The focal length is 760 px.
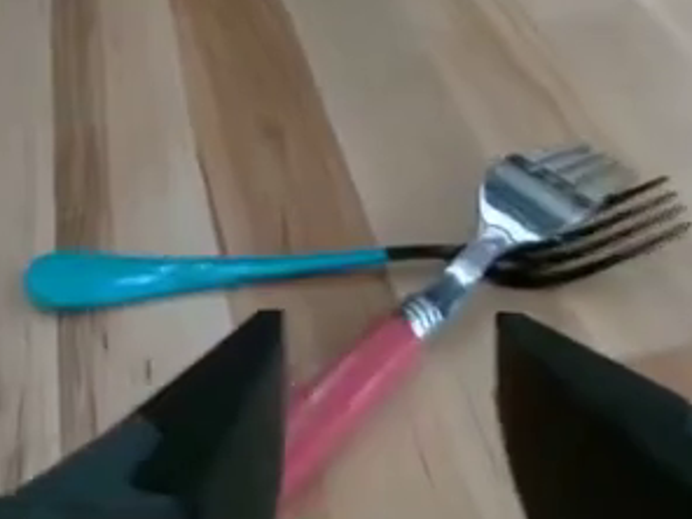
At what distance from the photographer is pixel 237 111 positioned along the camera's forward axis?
25.0 centimetres

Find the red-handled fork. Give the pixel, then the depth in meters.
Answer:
(372, 368), 0.180 meters

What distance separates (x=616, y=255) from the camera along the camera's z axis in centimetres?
21.3

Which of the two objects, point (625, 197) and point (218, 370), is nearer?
point (218, 370)

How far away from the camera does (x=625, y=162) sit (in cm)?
23.8

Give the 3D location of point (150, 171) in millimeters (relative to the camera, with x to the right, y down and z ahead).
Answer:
(-60, -27, 233)

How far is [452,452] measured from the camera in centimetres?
17.9

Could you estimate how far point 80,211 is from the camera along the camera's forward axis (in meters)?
0.22

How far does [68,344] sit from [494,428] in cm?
10.8

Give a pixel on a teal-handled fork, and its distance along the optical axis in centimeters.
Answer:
(246, 270), 20.6 centimeters

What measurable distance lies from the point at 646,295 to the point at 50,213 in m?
0.17

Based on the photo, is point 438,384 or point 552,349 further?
point 438,384

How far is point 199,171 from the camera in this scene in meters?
0.23

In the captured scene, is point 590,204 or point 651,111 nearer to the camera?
point 590,204

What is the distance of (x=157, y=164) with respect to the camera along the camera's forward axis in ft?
0.77

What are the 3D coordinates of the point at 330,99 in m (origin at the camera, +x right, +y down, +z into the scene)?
(-0.005, -0.054, 0.254)

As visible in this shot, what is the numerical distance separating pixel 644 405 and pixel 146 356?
0.465ft

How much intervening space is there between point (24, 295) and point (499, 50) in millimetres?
180

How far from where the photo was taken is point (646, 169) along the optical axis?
23.7 centimetres
